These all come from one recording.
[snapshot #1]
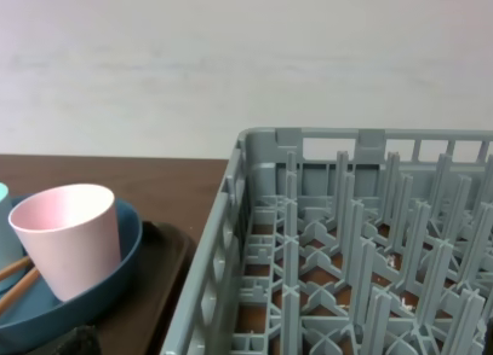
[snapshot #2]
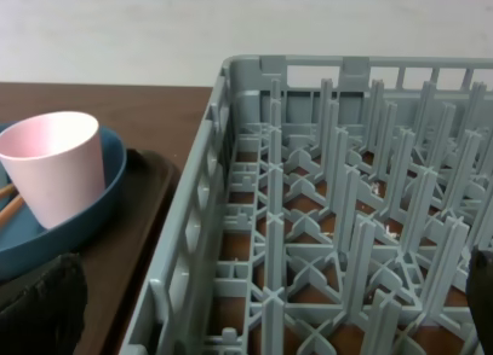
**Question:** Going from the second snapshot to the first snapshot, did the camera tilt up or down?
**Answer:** up

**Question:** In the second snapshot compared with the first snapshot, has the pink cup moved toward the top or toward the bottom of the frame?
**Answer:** toward the top

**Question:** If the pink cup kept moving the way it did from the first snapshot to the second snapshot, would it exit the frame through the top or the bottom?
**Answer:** the top

